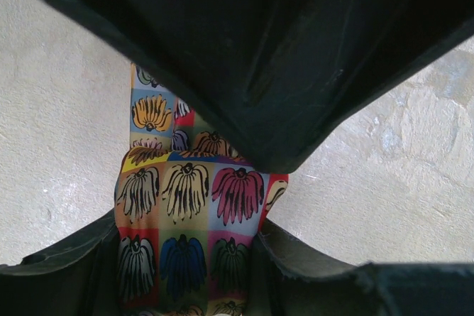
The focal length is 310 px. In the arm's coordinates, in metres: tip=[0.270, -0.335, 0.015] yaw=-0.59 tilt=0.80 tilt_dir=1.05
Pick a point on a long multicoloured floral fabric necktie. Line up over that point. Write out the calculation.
Long multicoloured floral fabric necktie: at (194, 198)
Going straight down, the gripper lands at: (190, 197)
Gap right in the picture ≈ 0.006 m
Gap up in the picture ≈ 0.009 m
Picture right, in the arm's axes = (cos(yaw), sin(yaw)) = (cos(-0.59), sin(-0.59)) = (0.831, -0.556)
Picture up, in the arm's axes = (-sin(yaw), cos(yaw)) = (0.556, 0.831)
Move = gap right × picture right + gap up × picture up = 0.006 × (0.831, -0.556) + 0.009 × (0.556, 0.831) = (0.010, 0.004) m
Target = tip + move = (0.270, -0.335) + (0.010, 0.004) = (0.280, -0.331) m
Distance to move = √(0.010² + 0.004²) = 0.011 m
Lined up before the move (within 0.02 m)? 0.011 < 0.02, so yes
